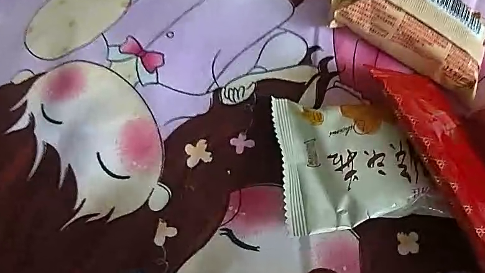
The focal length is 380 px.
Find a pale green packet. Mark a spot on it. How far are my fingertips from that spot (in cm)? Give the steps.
Where the fingertips would meet: pixel (291, 270), depth ≈ 13.1 cm
Pale green packet: pixel (344, 166), depth ≈ 17.0 cm
Forward = object depth - fingertip depth = 17.0 - 13.1 = 3.9 cm
Right of the fingertips ≈ 2.4 cm
Down from the fingertips ≈ -3.7 cm
Total distance = sqrt(forward^2 + right^2 + down^2) = sqrt(3.9^2 + 2.4^2 + (-3.7)^2) = 5.9 cm
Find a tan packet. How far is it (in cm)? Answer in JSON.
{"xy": [411, 17], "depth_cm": 18.4}
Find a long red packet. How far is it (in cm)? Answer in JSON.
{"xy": [449, 171], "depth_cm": 16.0}
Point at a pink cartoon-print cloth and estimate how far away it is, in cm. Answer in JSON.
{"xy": [57, 129], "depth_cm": 16.7}
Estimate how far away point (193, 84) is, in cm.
18.5
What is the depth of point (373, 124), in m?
0.178
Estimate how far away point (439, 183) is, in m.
0.159
